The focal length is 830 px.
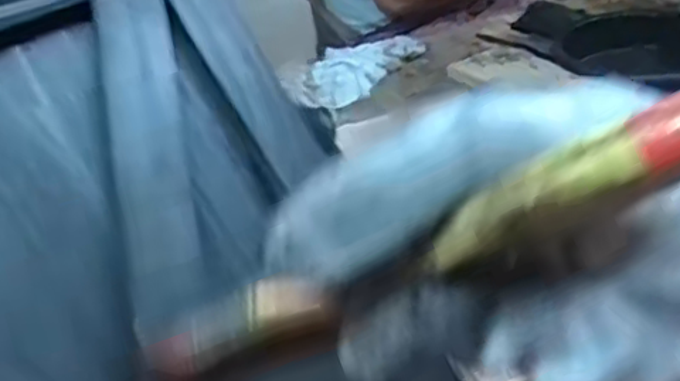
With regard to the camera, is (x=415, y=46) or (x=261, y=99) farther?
(x=415, y=46)

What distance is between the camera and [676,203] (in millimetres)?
168

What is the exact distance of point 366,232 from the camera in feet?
0.539

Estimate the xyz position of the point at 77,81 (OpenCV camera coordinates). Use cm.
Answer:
(-9.5, -3.9, 30.5)

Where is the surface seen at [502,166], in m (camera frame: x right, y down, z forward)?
(0.031, -0.005, 0.160)

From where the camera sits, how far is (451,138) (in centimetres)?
16.4

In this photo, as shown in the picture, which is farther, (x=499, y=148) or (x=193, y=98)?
(x=193, y=98)

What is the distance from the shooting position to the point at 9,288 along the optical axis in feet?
0.883

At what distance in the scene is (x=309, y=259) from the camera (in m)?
0.164

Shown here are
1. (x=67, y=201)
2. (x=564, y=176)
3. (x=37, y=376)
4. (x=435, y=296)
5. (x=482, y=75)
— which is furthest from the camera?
(x=482, y=75)

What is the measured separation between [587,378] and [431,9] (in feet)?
4.766

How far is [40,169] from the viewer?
288 mm

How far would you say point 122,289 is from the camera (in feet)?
0.924

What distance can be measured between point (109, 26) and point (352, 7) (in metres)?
1.256

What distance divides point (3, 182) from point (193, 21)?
0.094 metres

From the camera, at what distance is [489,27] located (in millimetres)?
1315

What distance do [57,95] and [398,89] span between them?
92.2 cm

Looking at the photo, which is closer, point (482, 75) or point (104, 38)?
point (104, 38)

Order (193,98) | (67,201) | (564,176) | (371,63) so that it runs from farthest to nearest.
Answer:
(371,63) → (193,98) → (67,201) → (564,176)

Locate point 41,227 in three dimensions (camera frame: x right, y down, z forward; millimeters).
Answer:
(-99, 12, 280)

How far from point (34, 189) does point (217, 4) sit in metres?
0.103

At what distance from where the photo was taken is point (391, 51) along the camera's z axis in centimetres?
122.4
